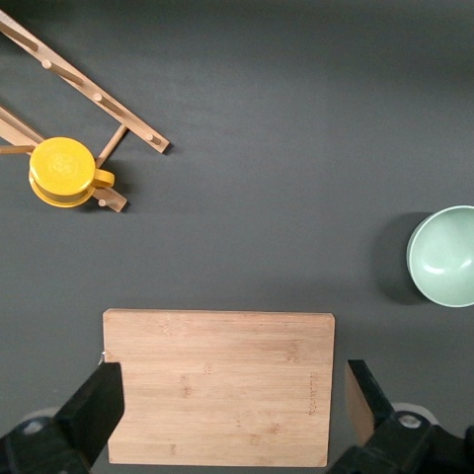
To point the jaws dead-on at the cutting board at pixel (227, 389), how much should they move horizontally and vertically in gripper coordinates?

left: 0.038 m, then down: 0.190 m

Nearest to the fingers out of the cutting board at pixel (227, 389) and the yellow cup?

the yellow cup

